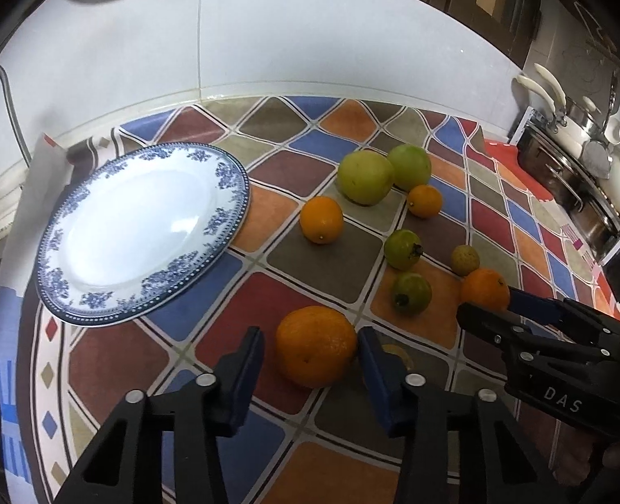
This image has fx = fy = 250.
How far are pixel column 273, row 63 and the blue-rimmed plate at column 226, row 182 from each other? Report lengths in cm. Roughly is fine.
20

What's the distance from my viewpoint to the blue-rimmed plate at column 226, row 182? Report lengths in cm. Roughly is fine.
20

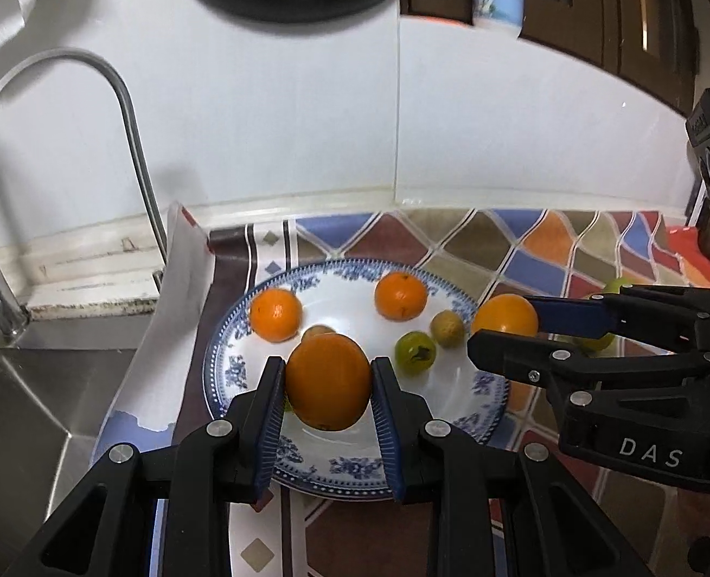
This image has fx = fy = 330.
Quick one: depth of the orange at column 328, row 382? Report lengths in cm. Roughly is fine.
10

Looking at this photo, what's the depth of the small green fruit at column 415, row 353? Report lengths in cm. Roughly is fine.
22

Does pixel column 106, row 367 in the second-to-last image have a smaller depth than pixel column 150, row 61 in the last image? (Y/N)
Y

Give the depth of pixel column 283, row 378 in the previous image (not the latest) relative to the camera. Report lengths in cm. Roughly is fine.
12

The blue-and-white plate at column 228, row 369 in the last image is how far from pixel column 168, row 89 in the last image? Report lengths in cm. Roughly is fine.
26

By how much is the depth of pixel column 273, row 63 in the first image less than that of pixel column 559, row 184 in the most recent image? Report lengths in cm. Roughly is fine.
11

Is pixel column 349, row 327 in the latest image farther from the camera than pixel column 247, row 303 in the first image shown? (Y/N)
Y

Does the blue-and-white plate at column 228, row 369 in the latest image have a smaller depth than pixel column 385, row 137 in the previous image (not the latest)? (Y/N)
Y

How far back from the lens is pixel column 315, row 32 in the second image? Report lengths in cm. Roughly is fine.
23

